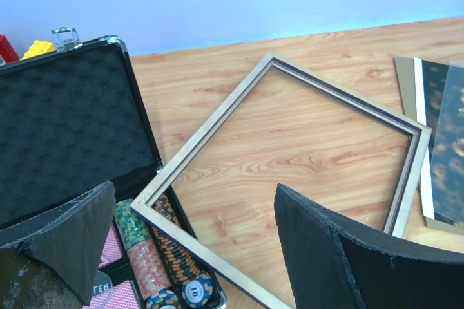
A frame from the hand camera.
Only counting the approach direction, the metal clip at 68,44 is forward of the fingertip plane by 20.9 cm.
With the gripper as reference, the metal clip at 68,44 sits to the left.
